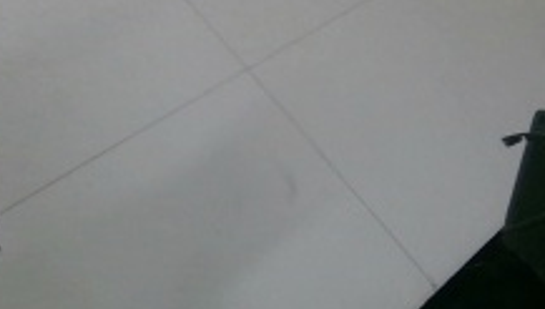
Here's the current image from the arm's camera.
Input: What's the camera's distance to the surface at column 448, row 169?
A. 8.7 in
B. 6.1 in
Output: A. 8.7 in
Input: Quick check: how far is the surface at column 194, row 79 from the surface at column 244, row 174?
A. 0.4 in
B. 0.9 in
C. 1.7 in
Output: C. 1.7 in
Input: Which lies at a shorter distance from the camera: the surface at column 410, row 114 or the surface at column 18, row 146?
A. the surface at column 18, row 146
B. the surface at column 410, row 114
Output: A. the surface at column 18, row 146
